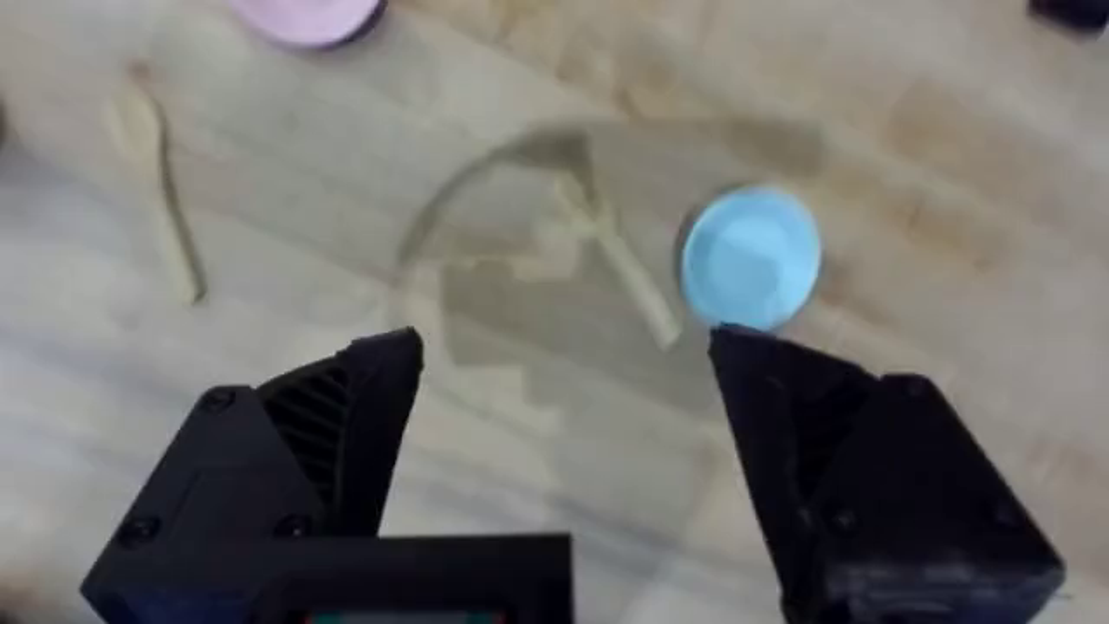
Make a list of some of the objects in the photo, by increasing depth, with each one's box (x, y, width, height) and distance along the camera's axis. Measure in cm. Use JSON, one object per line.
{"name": "wooden spoon", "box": [107, 64, 97, 239], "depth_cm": 32.8}
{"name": "light blue bowl", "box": [679, 187, 142, 144], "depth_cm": 36.4}

